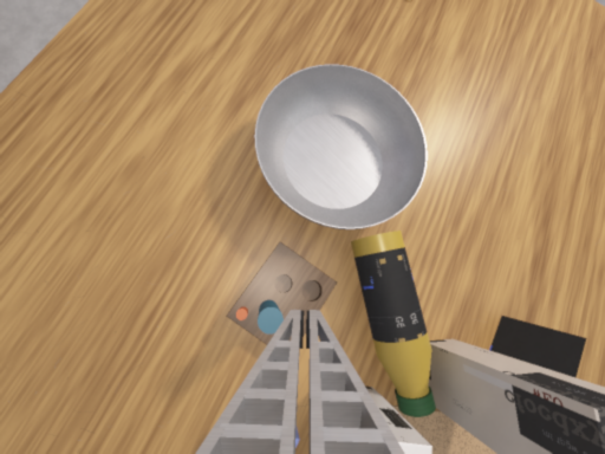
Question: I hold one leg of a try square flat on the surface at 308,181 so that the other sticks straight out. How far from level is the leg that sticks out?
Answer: 90°

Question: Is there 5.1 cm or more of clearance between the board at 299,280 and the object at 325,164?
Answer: nope

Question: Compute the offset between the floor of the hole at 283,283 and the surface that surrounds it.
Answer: 0.7 cm

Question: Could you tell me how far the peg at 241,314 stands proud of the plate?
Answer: 1.7 cm

